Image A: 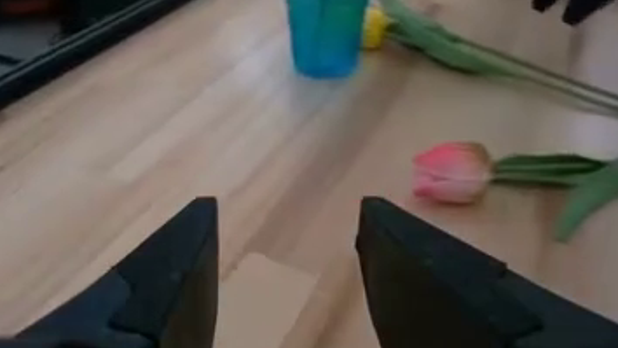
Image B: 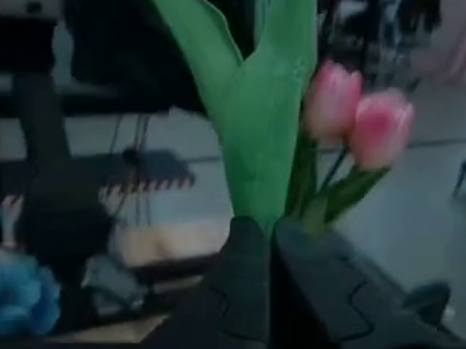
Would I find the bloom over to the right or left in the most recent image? right
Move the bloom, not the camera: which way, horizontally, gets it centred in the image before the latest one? left
